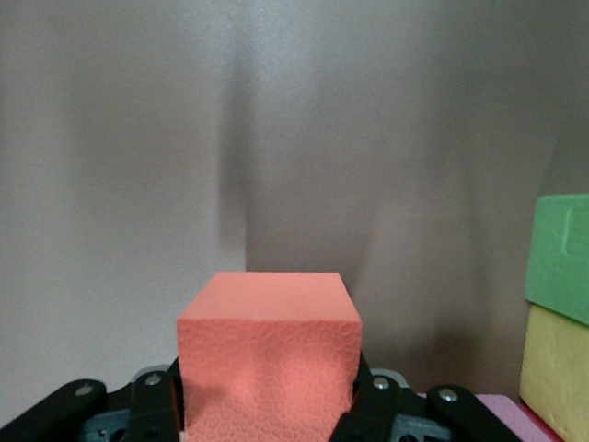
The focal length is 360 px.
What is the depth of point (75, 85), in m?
0.203
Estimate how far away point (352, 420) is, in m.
0.090
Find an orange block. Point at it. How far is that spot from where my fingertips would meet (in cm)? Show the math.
Where the fingertips would meet: pixel (274, 359), depth: about 16.4 cm
Orange block: pixel (269, 341), depth: about 11.4 cm
Forward = object depth - fingertip depth = 11.4 - 16.4 = -5.0 cm
Right of the fingertips: about 0.1 cm
Down from the fingertips: about -2.5 cm
Total distance = sqrt(forward^2 + right^2 + down^2) = sqrt((-5.0)^2 + 0.1^2 + (-2.5)^2) = 5.6 cm
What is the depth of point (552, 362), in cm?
18.8
